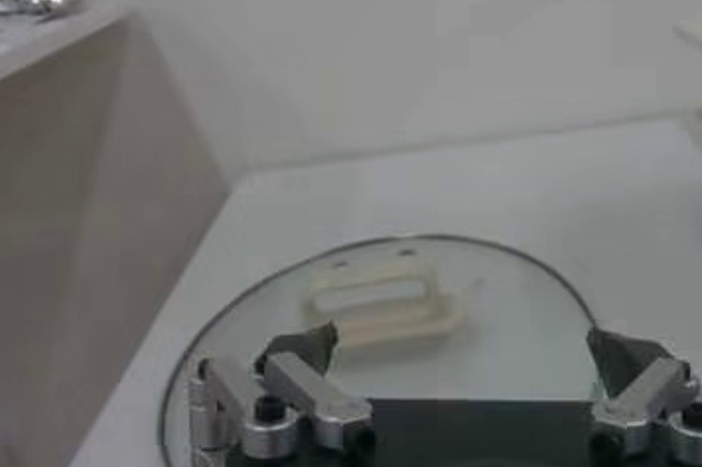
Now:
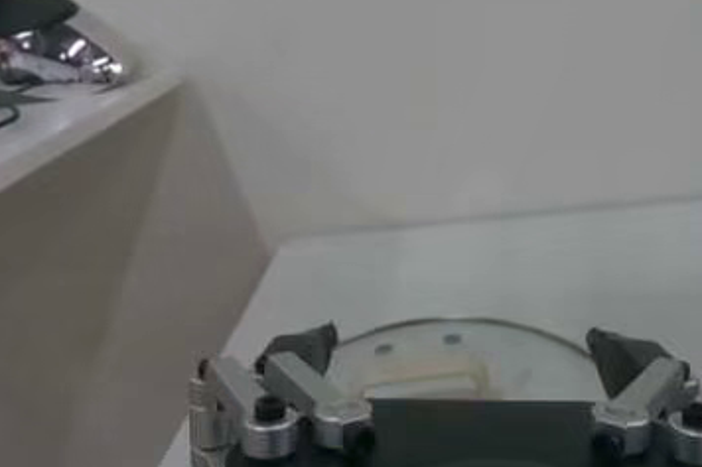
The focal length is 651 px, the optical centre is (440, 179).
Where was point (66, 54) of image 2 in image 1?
out of view
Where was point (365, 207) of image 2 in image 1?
[323, 139]
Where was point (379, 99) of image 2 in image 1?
[331, 27]
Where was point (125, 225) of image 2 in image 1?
[79, 165]
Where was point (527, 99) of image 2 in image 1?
[480, 23]
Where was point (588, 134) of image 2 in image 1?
[542, 58]
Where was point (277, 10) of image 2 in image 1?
out of view
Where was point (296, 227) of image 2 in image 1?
[254, 161]
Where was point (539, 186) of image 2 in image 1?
[495, 111]
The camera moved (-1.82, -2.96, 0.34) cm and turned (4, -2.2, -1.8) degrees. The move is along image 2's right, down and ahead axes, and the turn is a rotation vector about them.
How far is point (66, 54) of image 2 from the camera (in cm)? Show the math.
In image 1: out of view, so can't triangulate
Depth ≈ 60.1 cm
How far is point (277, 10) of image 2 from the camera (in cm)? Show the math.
In image 1: out of view, so can't triangulate
Depth ≈ 64.3 cm
